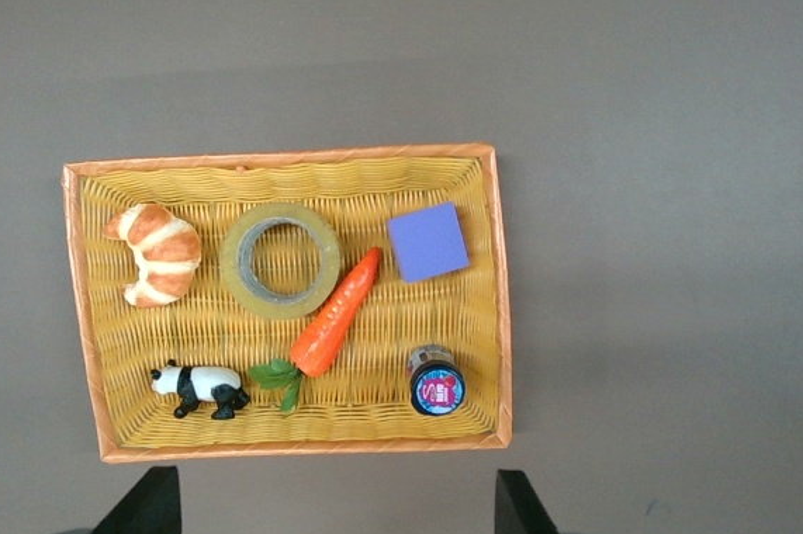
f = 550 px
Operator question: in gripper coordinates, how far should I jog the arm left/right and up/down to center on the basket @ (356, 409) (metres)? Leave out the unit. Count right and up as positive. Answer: (-0.006, -0.089)
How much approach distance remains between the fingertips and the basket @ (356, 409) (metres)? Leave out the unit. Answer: 0.392
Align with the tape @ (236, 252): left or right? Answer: left
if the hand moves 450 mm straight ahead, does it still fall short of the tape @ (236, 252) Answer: no
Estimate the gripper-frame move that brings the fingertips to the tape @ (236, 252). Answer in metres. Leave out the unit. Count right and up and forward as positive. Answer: (-0.115, 0.073, 0.350)
